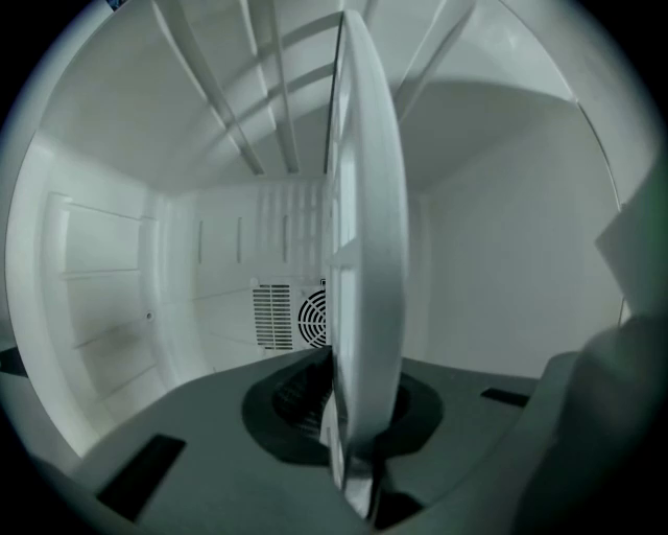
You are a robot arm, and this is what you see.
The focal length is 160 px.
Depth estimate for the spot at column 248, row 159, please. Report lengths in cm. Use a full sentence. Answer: In this image, the depth of the spot at column 248, row 159 is roughly 12.8 centimeters.
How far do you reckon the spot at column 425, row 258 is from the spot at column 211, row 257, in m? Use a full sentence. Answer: The vector from the spot at column 425, row 258 to the spot at column 211, row 257 has a length of 0.285 meters.
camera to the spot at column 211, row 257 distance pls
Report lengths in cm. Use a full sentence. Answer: From the lens, the spot at column 211, row 257 is about 17.5 centimeters away.
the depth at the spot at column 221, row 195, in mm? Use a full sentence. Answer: Relative to the camera, the spot at column 221, row 195 sits at a depth of 172 millimeters.
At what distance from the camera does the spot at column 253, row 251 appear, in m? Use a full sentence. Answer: In this image, the depth of the spot at column 253, row 251 is roughly 0.179 meters.
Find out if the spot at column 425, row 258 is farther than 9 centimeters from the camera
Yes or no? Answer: yes
